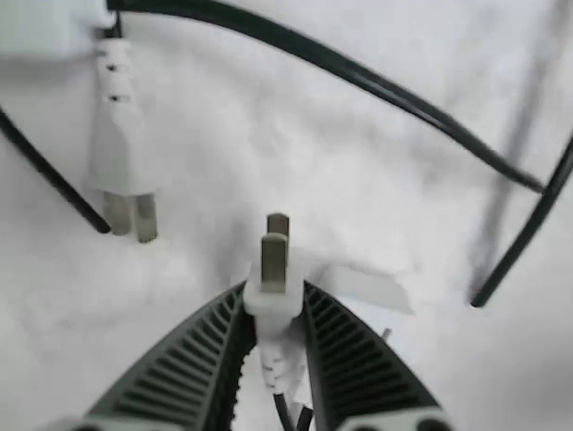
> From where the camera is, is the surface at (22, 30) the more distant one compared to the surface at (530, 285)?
No
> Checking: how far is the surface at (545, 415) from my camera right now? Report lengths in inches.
Roughly 6.9 in
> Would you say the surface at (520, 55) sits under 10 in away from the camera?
Yes
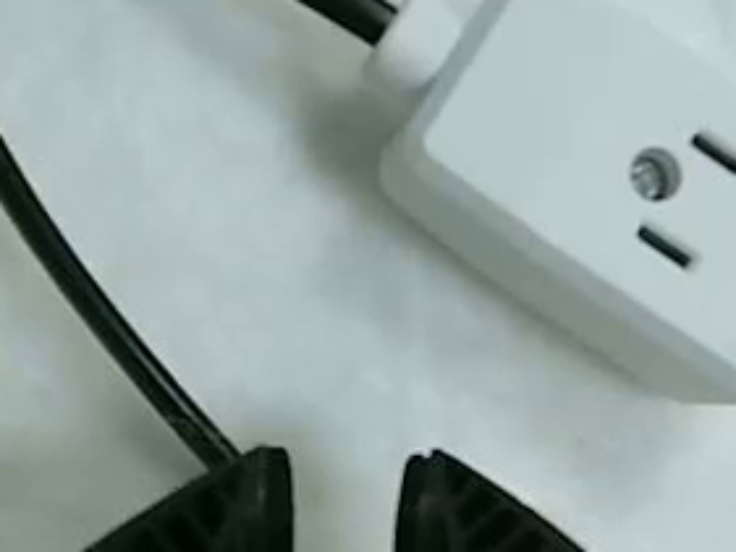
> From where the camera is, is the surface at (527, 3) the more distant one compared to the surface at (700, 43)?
No
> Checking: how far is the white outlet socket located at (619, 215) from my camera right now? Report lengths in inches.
Roughly 5.8 in
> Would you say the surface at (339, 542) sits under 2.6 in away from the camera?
No
